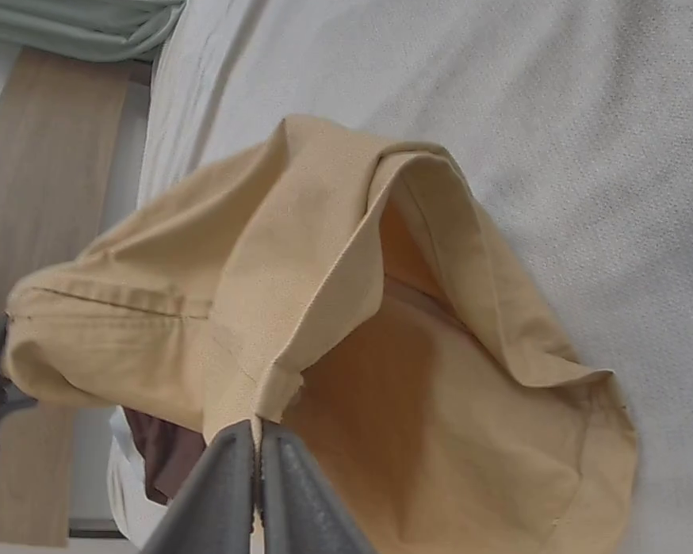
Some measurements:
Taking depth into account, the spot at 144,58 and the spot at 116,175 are 19in apart.
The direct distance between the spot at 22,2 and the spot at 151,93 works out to 20in.
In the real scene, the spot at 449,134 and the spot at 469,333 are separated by 5in, point to point.
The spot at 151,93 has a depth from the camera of 44in.
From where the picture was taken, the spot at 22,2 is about 31in away.
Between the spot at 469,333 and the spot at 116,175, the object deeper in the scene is the spot at 116,175.
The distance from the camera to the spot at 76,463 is 31in.
